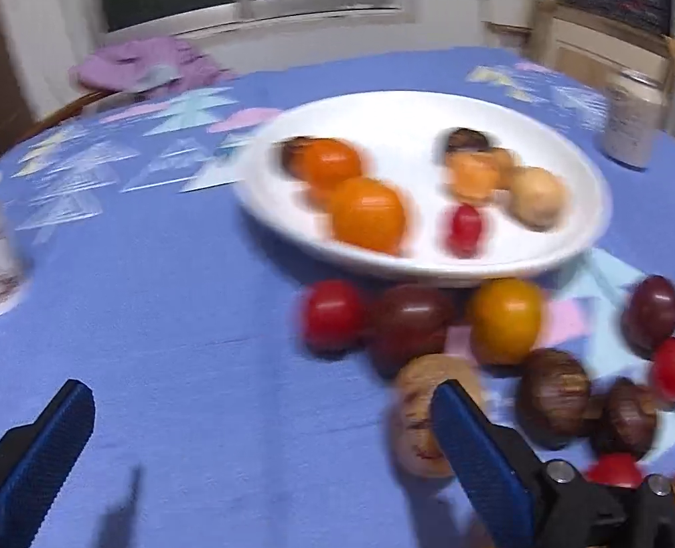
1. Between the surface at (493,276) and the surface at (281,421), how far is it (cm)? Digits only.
11.1
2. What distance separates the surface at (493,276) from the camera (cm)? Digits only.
17.4
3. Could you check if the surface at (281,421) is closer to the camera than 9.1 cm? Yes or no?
No.
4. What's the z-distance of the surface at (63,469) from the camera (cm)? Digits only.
7.5
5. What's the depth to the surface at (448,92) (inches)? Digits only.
18.0
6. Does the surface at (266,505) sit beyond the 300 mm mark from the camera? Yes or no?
No.
